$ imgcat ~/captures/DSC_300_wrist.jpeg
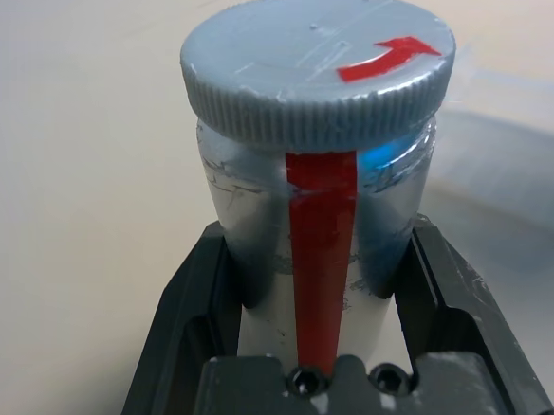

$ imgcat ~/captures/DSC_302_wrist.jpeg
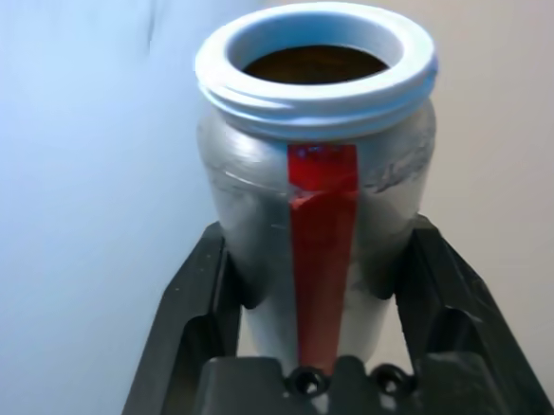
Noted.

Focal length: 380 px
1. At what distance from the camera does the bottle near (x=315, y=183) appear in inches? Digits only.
2.6
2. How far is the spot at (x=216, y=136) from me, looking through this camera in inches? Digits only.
2.9
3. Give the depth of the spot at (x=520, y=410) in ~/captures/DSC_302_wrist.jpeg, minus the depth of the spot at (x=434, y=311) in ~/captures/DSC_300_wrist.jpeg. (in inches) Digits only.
-0.8
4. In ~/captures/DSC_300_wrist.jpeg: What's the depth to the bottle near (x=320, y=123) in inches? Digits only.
2.3
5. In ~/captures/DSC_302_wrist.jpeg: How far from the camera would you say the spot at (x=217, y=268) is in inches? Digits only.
3.5
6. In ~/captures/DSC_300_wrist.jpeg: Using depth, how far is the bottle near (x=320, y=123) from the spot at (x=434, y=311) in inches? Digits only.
1.9
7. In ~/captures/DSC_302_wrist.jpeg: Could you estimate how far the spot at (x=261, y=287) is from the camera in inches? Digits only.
3.6
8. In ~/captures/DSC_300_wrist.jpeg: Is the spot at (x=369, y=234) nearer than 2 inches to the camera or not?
No
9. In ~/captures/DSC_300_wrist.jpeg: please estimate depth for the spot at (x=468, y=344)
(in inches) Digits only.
2.9
